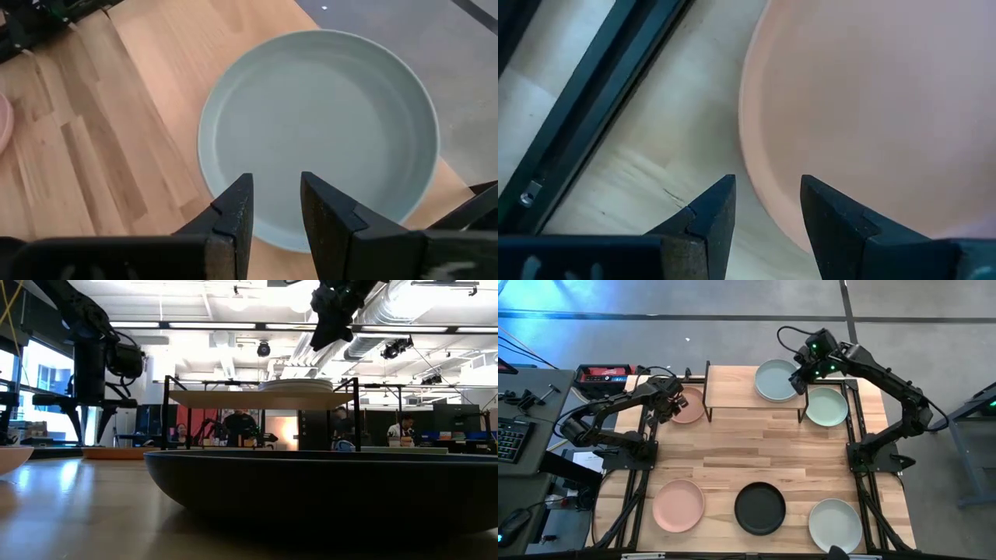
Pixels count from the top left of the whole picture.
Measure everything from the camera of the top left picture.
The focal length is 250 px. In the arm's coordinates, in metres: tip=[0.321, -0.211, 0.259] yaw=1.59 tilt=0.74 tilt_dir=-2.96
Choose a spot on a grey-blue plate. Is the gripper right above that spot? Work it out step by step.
Grey-blue plate: pixel (319, 133)
Going straight down, the gripper lands at: (285, 210)
Gap right in the image: about 0.033 m
Gap up in the image: about 0.064 m
Image right, in the arm's axes = (cos(yaw), sin(yaw)) = (cos(1.59), sin(1.59)) = (-0.019, 1.000)
Image up, in the arm's axes = (-sin(yaw), cos(yaw)) = (-1.000, -0.019)
Move = gap right * image right + gap up * image up = 0.033 * (-0.019, 1.000) + 0.064 * (-1.000, -0.019) = (-0.065, 0.032) m
New position = tip + move = (0.321, -0.211) + (-0.065, 0.032) = (0.256, -0.179) m
Length of the move = sqrt((-0.065)^2 + 0.032^2) = 0.072 m
Lined up (within 0.02 m)? 0.072 >= 0.02, so no
